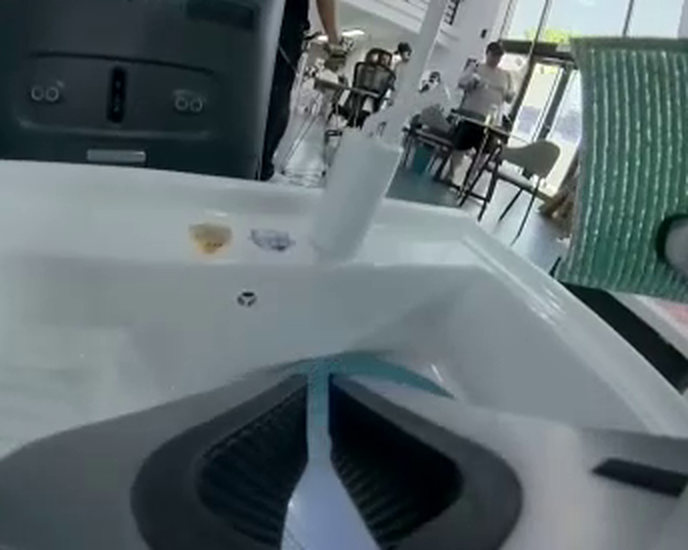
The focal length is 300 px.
1. Estimate the real-world distance between the dark bin at (113, 1) and point (415, 247).
A) 4 feet B) 2 feet
B) 2 feet
2. distance camera point (523, 47)
A) 12 feet B) 19 feet
A) 12 feet
3. How long would a straight line from point (523, 47) to point (67, 241) be?
A) 63 feet B) 35 feet C) 11 feet D) 20 feet
D) 20 feet
